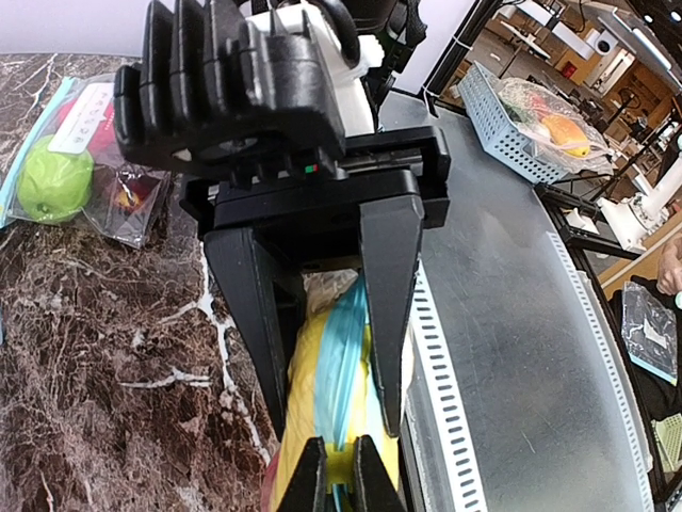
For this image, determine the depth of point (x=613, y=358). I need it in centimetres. Approximately 47.5 cm.
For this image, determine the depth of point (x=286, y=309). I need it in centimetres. Approximately 15.6 cm.
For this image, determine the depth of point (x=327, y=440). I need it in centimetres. Approximately 9.3 cm.
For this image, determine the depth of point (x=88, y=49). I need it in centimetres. Approximately 47.9 cm.
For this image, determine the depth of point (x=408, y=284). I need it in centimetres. Approximately 11.3 cm.
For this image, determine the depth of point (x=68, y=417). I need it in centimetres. Approximately 20.1 cm.
